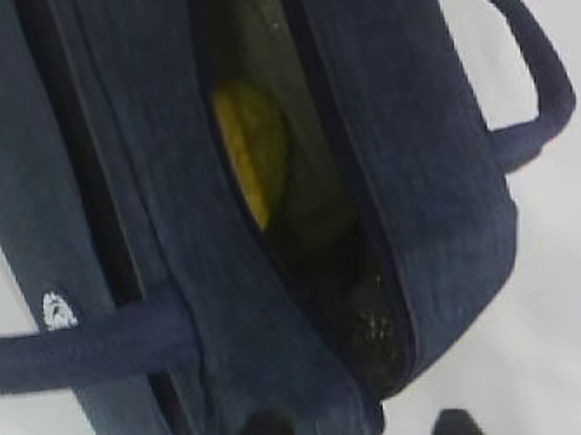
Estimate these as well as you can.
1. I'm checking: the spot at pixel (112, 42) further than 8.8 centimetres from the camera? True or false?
true
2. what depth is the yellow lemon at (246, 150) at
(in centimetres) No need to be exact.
about 31 centimetres
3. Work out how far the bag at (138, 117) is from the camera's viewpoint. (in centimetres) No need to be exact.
about 22 centimetres
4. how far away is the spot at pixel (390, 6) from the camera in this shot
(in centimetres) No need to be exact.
about 26 centimetres
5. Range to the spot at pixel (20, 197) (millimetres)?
about 308 millimetres
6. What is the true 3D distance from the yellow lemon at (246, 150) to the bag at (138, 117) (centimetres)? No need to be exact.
about 9 centimetres
